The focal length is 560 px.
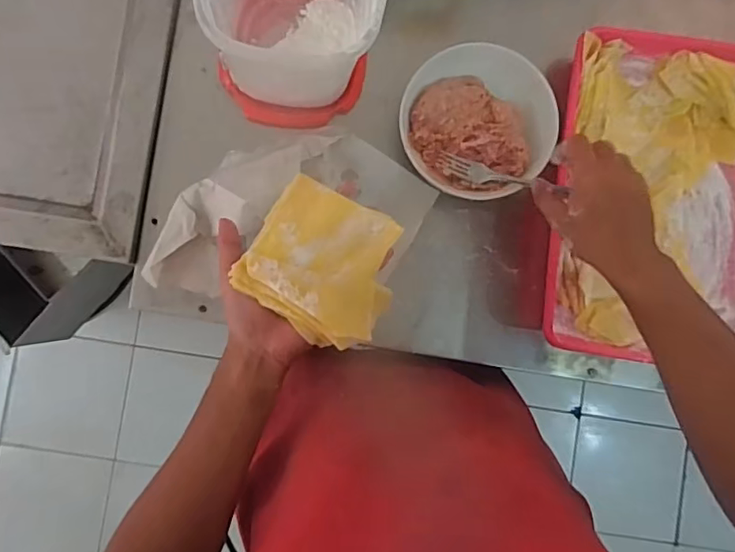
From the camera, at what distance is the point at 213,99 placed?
0.64m

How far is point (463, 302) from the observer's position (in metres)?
0.67

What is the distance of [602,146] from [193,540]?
1.643ft

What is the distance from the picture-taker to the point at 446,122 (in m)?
0.63

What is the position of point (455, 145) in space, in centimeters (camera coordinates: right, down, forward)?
(9.7, -14.5, 63.2)

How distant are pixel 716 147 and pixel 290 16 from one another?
0.53m

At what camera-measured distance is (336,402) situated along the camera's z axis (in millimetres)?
511

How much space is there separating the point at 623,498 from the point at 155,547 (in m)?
1.55

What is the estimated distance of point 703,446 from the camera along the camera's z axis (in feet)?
1.50

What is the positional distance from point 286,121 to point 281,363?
30.1cm

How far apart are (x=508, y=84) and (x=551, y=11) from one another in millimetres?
185

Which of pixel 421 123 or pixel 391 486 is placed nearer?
pixel 391 486

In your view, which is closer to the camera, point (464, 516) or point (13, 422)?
point (464, 516)

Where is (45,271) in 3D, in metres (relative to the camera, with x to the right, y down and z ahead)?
(-0.709, -0.010, 1.179)

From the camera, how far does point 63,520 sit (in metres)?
1.40

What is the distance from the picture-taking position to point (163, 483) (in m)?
0.43

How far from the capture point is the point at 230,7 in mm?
575

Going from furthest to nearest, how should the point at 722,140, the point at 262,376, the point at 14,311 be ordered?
the point at 14,311 > the point at 722,140 > the point at 262,376

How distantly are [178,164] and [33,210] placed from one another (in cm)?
16.9

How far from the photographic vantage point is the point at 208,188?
0.57 meters

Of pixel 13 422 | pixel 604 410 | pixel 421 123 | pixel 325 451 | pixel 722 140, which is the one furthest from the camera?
pixel 604 410

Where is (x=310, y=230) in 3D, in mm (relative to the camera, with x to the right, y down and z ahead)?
(-54, -42, 517)
